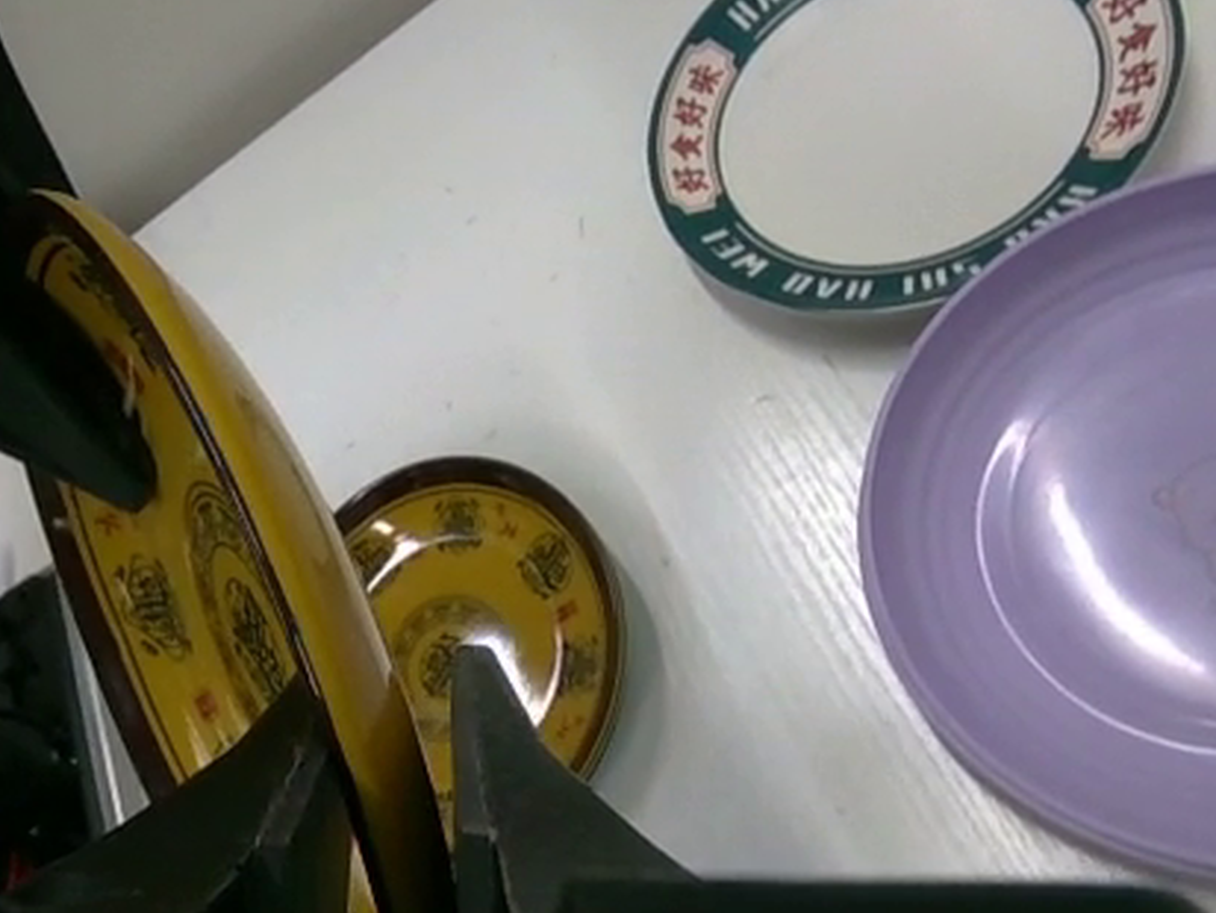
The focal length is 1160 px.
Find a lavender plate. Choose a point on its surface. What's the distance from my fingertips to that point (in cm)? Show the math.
Where the fingertips would meet: pixel (407, 670), depth ≈ 14.9 cm
Lavender plate: pixel (1117, 493), depth ≈ 34.1 cm
Forward = object depth − fingertip depth = 34.1 − 14.9 = 19.2 cm
Right of the fingertips ≈ 20.4 cm
Down from the fingertips ≈ -2.8 cm
Straight-line distance = √(forward² + right² + down²) = √(19.2² + 20.4² + (-2.8)²) = 28.2 cm
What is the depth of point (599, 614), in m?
0.40
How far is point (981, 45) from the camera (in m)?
0.41
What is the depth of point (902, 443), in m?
0.37
